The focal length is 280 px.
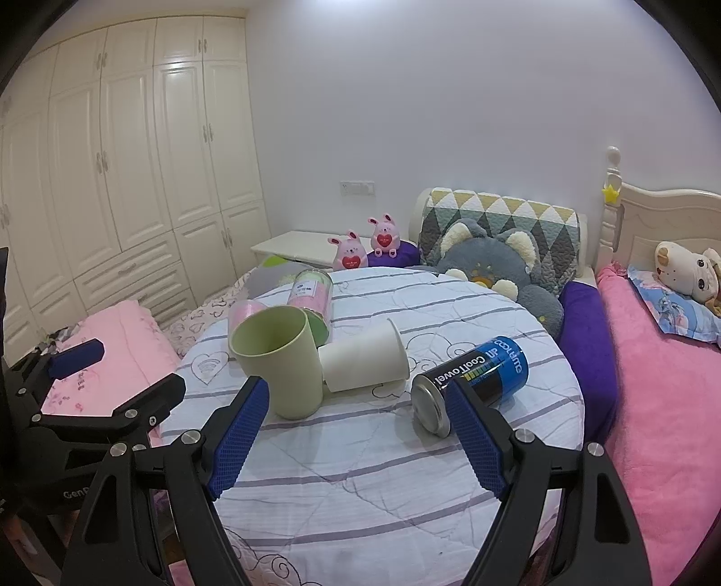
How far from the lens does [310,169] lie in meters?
1.614

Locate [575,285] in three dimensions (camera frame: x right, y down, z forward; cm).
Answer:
(75.5, -7.8, 73.4)

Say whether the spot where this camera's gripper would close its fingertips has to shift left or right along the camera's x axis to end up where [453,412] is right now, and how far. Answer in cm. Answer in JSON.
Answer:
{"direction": "right", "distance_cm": 4.0}

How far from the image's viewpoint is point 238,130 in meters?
1.660

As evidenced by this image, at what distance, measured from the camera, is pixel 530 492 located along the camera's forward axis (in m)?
0.049

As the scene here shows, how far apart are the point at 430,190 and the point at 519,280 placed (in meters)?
0.602

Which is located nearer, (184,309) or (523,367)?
(523,367)

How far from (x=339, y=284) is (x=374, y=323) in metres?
0.148

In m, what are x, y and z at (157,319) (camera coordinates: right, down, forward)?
(-1.385, 0.080, 1.598)

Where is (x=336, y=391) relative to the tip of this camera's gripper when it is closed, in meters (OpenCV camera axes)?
(-0.022, 0.059, 0.180)

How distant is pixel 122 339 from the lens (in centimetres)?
78.3

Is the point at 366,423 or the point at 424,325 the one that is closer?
the point at 366,423

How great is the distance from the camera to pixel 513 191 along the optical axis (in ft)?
3.229

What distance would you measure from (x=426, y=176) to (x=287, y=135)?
1041 mm

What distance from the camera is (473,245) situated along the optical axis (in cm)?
91.0

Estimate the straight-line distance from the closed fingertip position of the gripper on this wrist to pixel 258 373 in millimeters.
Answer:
135

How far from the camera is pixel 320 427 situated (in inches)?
10.50

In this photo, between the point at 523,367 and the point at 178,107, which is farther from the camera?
the point at 178,107

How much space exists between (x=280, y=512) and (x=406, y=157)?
142.2 centimetres

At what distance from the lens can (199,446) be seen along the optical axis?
0.217 feet

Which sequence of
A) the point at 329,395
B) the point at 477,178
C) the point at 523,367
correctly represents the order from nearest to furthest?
1. the point at 523,367
2. the point at 329,395
3. the point at 477,178

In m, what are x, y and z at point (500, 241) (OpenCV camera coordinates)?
(0.512, -0.235, 0.869)

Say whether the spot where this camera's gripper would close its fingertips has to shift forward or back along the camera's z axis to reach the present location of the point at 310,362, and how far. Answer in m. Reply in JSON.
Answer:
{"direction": "forward", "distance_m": 0.125}

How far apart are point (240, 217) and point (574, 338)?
2148 mm

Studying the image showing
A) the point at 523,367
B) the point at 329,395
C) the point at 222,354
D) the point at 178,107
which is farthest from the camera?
the point at 178,107

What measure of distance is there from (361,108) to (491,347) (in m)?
1.464

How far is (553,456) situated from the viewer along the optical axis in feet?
0.198
